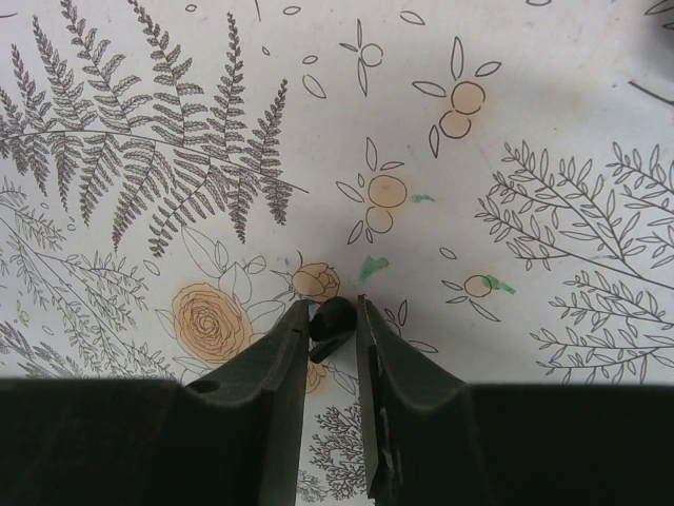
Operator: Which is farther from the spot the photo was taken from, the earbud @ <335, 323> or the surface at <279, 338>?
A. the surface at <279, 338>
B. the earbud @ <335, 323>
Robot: B. the earbud @ <335, 323>
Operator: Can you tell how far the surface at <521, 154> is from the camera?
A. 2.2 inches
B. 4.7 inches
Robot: B. 4.7 inches
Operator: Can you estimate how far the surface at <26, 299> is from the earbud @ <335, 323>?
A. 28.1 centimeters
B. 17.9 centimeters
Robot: B. 17.9 centimeters
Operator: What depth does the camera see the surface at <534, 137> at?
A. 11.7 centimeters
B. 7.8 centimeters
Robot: A. 11.7 centimeters
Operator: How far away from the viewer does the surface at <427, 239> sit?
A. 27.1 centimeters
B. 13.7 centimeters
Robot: B. 13.7 centimeters
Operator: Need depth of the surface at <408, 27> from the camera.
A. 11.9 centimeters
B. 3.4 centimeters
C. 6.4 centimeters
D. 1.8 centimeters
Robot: A. 11.9 centimeters
